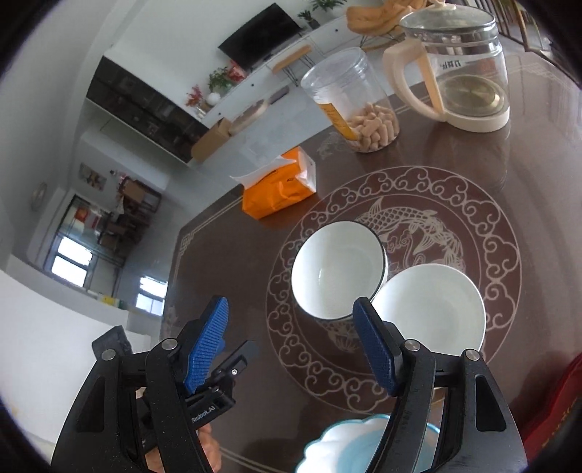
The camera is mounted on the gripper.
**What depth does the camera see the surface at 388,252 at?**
0.263 meters.

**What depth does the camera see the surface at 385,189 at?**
0.301 meters.

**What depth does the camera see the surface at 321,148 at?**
0.437 meters.

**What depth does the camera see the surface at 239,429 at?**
0.273 meters.

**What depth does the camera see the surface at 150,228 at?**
3.629 meters.

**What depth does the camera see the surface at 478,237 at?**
0.189 meters.

